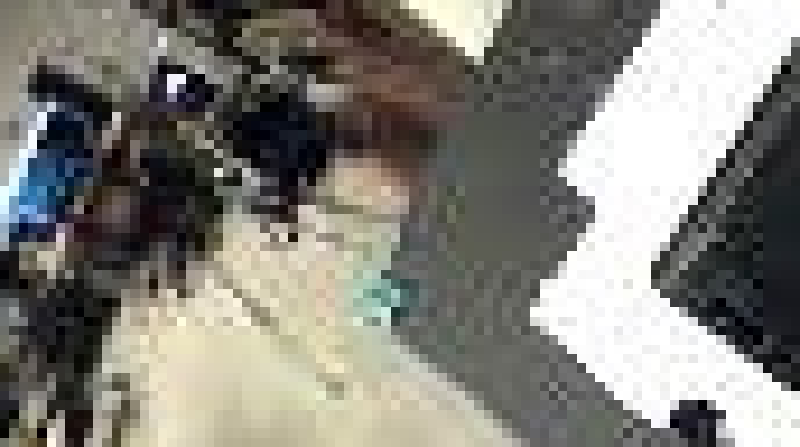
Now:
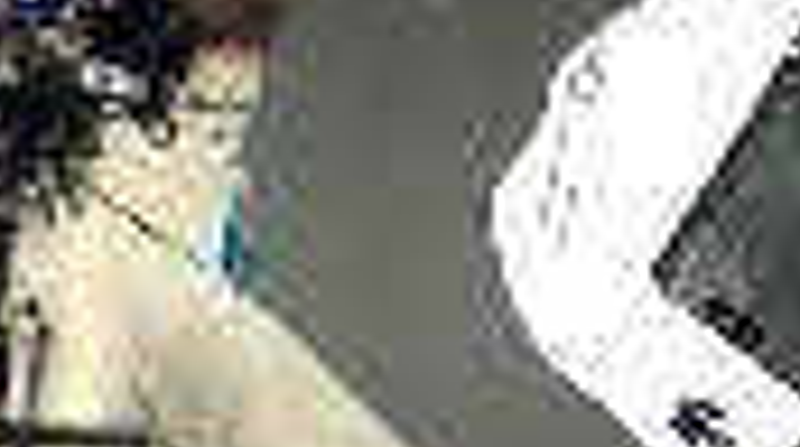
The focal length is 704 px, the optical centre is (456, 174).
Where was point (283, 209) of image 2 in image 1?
[441, 261]
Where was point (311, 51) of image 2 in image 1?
[472, 146]
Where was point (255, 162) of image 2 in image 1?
[417, 224]
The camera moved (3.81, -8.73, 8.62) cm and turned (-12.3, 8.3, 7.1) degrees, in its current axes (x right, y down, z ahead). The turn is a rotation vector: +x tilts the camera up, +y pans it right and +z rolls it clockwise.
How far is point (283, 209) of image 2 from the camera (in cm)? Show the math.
Same point in image 1: (441, 261)
Lens distortion: small
With the camera's turn undone = (441, 261) rotated by (12.3, -8.3, -7.1) degrees = (340, 117)
Disparity in y = 117 − 209 = -92 px
Pixels from centre = 117 − 174 = -57 px
Depth = (focal length × move down − pixels from centre × move ahead) ÷ disparity = (704 × (-8.73) − (-57) × 8.62) ÷ (-92) = (-6145.92 − (-491.34)) ÷ (-92) = -5654.58 ÷ (-92) = 61.5 cm
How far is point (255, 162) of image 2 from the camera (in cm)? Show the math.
Same point in image 1: (417, 224)
Lens distortion: small
With the camera's turn undone = (417, 224) rotated by (12.3, -8.3, -7.1) degrees = (310, 83)
Disparity in y = 83 − 162 = -79 px
Pixels from centre = 83 − 174 = -91 px
Depth = (focal length × move down − pixels from centre × move ahead) ÷ disparity = (704 × (-8.73) − (-91) × 8.62) ÷ (-79) = (-6145.92 − (-784.42)) ÷ (-79) = -5361.5 ÷ (-79) = 67.9 cm
